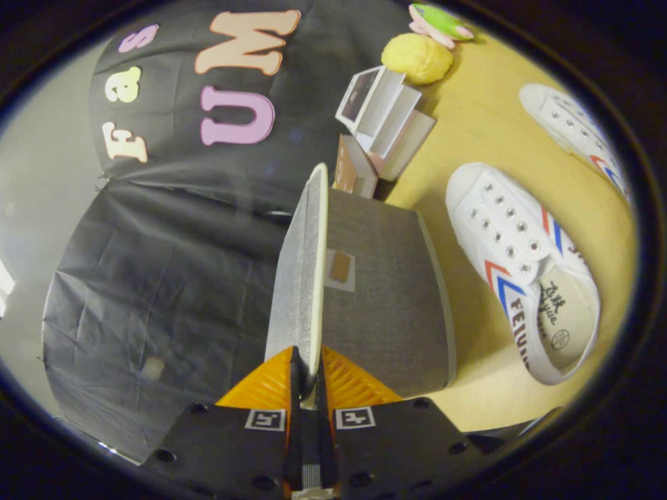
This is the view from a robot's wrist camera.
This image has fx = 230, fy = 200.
- What's the camera depth reading for the wooden table at [476, 138]?
- approx. 21.7 cm
- what is distance of the brown tag at [340, 267] to the camera
- approx. 20.4 cm
- what is distance of the storage box at [386, 305] to the camera
- approx. 19.8 cm
- Does the spot at pixel [340, 333] lie farther from the camera than the spot at pixel [400, 253]? (yes/no)
- no
- How far does the camera sit from the spot at pixel [230, 151]?
- approx. 85.6 cm
- What's the z-distance of the spot at pixel [476, 272] from the camera?
- approx. 20.9 cm
